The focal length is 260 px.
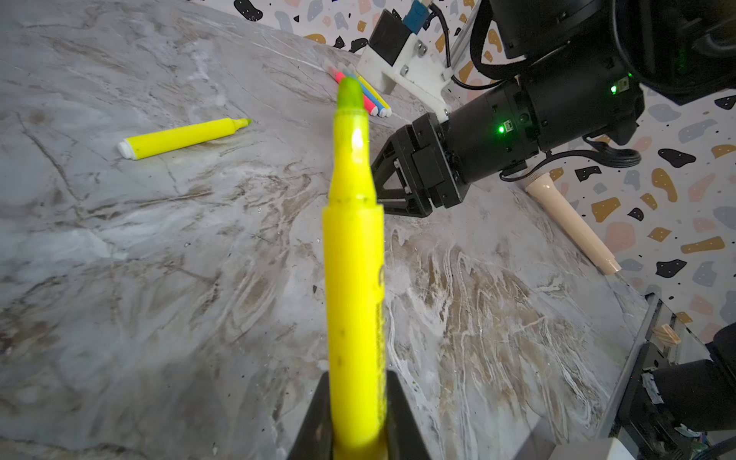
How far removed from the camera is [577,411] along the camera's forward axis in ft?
0.868

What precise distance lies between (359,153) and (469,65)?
0.883 metres

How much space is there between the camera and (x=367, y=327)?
0.191 feet

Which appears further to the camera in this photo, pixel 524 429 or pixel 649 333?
pixel 649 333

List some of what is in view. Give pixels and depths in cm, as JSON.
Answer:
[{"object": "held yellow pen", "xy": [354, 279], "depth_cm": 5.6}]

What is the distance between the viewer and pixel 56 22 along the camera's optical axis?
0.854ft

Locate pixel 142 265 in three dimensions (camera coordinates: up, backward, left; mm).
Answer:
(-15, -173, 148)

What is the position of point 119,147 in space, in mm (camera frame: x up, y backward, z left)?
(69, -203, 191)

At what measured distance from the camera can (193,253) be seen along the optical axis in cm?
19.2

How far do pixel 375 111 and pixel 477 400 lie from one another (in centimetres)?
40.4

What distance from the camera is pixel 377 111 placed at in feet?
1.447

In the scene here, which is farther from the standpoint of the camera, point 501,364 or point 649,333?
point 649,333

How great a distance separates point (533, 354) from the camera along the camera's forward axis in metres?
0.284

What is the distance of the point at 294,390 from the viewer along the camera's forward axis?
17.0 centimetres

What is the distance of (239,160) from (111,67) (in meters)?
0.152

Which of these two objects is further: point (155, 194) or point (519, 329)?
point (519, 329)

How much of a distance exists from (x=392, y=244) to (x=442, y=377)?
12.9 centimetres

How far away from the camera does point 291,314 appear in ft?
0.646
